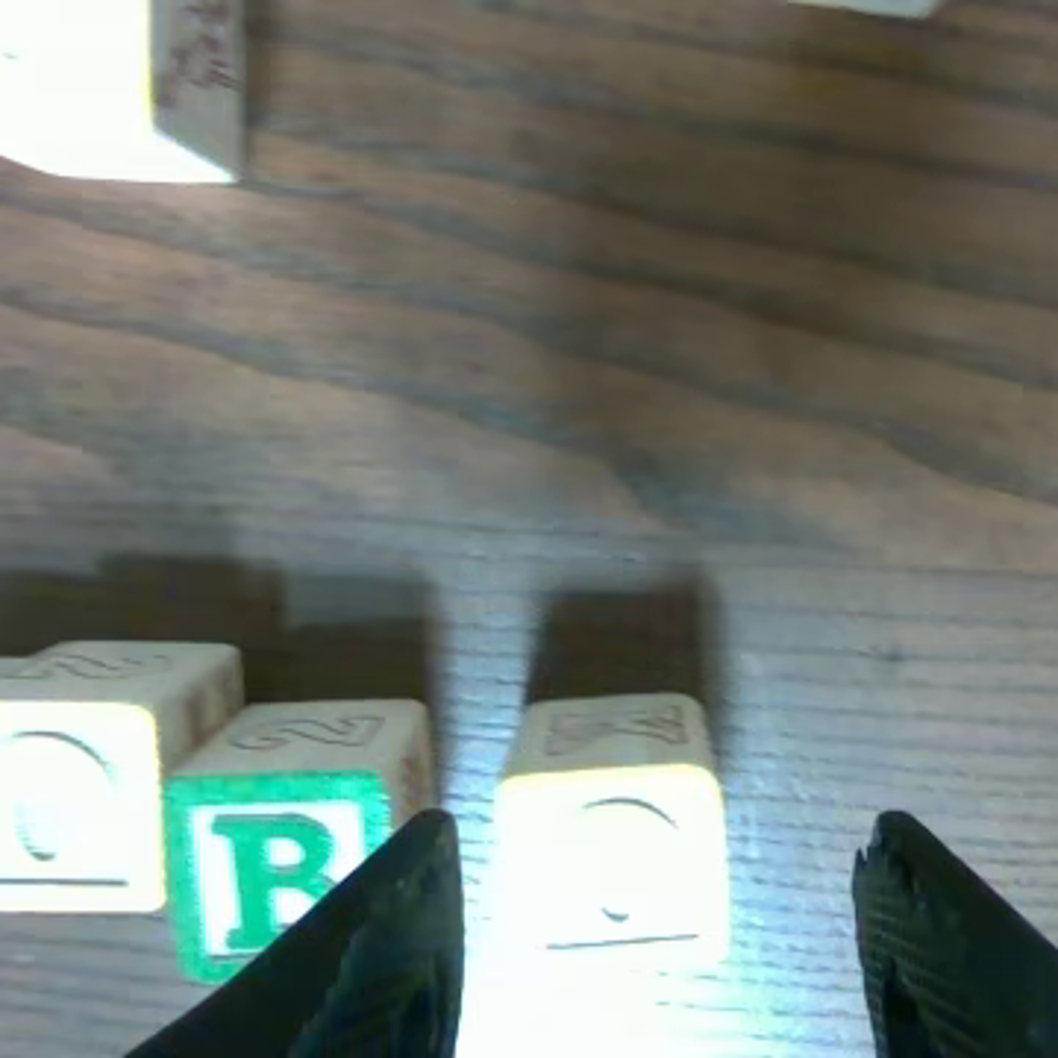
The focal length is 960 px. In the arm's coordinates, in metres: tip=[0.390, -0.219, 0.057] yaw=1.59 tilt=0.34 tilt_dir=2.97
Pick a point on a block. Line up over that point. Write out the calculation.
Block: pixel (304, 783)
Spot straight below the gripper: (629, 741)
Offset right in the image ≈ -0.043 m
Offset up in the image ≈ -0.004 m
Image right, in the arm's axes = (cos(yaw), sin(yaw)) = (cos(1.59), sin(1.59)) = (-0.019, 1.000)
Image up, in the arm's axes = (-sin(yaw), cos(yaw)) = (-1.000, -0.019)
Move = offset right × image right + offset up × image up = -0.043 × (-0.019, 1.000) + (-0.004) × (-1.000, -0.019) = (0.005, -0.043) m
Target = tip + move = (0.390, -0.219) + (0.005, -0.043) = (0.395, -0.262) m
Length of the move = √(0.005² + (-0.043)²) = 0.043 m
Already lined up (within 0.02 m)? 0.043 ≥ 0.02, so no
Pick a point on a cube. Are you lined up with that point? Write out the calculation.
Cube: pixel (89, 86)
Spot straight below the gripper: (629, 741)
Offset right in the image ≈ -0.064 m
Offset up in the image ≈ 0.083 m
Image right, in the arm's axes = (cos(yaw), sin(yaw)) = (cos(1.59), sin(1.59)) = (-0.019, 1.000)
Image up, in the arm's axes = (-sin(yaw), cos(yaw)) = (-1.000, -0.019)
Move = offset right × image right + offset up × image up = -0.064 × (-0.019, 1.000) + 0.083 × (-1.000, -0.019) = (-0.082, -0.066) m
Target = tip + move = (0.390, -0.219) + (-0.082, -0.066) = (0.308, -0.285) m
Length of the move = √((-0.082)² + (-0.066)²) = 0.105 m
Lined up (within 0.02 m)? 0.105 ≥ 0.02, so no
